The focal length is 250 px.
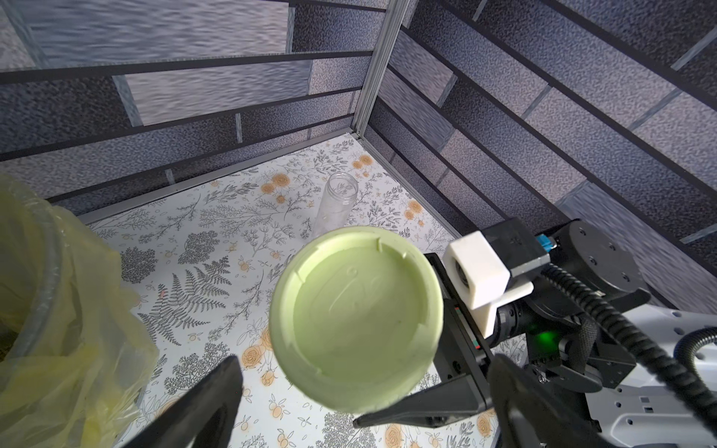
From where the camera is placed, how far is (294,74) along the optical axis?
56.8 centimetres

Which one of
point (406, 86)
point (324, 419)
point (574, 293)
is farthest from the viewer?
point (406, 86)

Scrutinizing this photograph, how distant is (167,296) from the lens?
1.301ft

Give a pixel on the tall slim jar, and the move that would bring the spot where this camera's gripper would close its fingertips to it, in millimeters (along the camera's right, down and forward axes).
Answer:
[337, 202], offset (-41, -82, 318)

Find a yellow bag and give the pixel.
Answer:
(58, 310)

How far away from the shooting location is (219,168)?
1.922 ft

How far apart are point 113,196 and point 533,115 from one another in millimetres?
833

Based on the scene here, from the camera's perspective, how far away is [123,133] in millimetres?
406

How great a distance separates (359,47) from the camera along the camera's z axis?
2.137ft

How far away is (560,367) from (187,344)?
1.510ft

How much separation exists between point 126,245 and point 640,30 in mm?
887

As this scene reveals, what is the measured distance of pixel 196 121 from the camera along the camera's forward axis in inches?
18.87

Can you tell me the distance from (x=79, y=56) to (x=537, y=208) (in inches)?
33.09

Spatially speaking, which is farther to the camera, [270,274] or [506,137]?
[506,137]

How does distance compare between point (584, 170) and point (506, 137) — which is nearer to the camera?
point (584, 170)

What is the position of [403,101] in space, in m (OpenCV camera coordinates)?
(0.118, -0.328, 0.728)

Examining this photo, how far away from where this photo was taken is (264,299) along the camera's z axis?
1.451 feet

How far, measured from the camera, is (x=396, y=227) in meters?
0.64

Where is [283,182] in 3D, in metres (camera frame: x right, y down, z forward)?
(-0.187, -0.089, 0.599)
